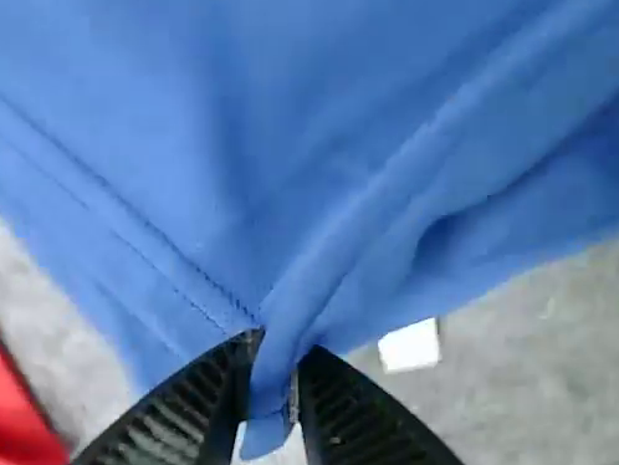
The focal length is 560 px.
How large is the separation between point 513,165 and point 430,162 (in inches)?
0.72

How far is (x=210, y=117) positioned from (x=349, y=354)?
7.2cm

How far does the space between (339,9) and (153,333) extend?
86mm

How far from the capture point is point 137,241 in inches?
5.20

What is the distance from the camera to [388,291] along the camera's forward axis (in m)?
0.13

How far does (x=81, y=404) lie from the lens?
0.514 ft

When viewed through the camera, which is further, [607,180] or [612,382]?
[612,382]

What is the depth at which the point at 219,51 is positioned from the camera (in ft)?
0.39

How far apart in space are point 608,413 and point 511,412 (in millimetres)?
26

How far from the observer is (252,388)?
0.12 meters

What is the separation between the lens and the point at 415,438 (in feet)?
0.30

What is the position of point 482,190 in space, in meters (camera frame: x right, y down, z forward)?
(0.038, -0.009, 0.125)

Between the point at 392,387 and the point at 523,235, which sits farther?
the point at 392,387

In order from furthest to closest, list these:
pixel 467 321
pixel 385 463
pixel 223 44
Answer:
pixel 467 321, pixel 223 44, pixel 385 463

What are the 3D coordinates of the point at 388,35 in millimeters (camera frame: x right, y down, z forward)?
(16, -40, 117)

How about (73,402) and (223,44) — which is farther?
(73,402)

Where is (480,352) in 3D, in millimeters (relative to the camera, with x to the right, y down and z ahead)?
(45, 32, 150)

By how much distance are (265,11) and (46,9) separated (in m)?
0.04

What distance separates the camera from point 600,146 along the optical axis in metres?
0.12

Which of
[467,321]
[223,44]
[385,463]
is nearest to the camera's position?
[385,463]

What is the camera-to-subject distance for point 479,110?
12.0cm

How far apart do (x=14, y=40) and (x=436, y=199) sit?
0.10 meters

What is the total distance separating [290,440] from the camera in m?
0.16
